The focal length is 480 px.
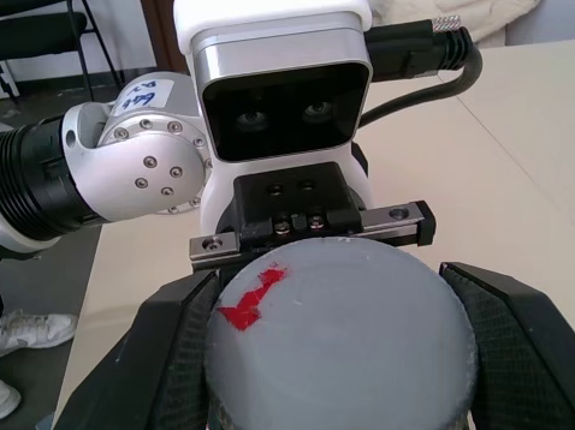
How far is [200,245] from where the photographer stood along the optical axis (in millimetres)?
143

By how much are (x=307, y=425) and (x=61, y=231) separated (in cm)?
20.5

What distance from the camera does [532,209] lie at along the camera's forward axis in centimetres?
40.9

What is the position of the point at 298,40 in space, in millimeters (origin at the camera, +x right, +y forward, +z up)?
(3, 110, 40)

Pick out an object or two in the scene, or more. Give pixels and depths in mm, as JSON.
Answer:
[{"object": "lid", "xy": [338, 351], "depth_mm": 77}]

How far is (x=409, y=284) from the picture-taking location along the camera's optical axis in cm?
8.7

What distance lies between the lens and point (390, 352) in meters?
0.08

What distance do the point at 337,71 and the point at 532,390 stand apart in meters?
0.08

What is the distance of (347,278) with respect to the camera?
8.8 centimetres

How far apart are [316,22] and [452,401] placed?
0.08 meters

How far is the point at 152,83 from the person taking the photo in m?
0.22

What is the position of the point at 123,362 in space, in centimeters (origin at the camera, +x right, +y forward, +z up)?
(-2.3, 6.5, -2.0)

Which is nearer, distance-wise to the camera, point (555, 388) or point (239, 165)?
point (555, 388)

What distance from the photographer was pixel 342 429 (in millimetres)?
69

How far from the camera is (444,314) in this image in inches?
3.23

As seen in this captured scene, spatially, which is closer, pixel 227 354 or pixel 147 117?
pixel 227 354

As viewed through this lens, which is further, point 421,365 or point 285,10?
point 285,10

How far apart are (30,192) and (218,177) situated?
0.363ft
